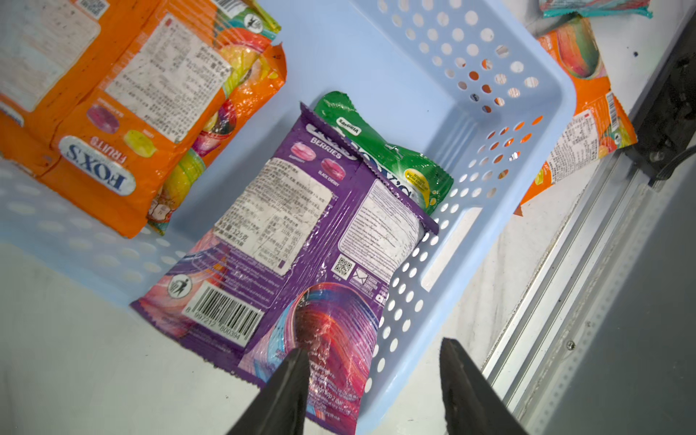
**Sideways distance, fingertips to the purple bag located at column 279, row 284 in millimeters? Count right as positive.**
-48

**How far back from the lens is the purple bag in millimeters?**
146

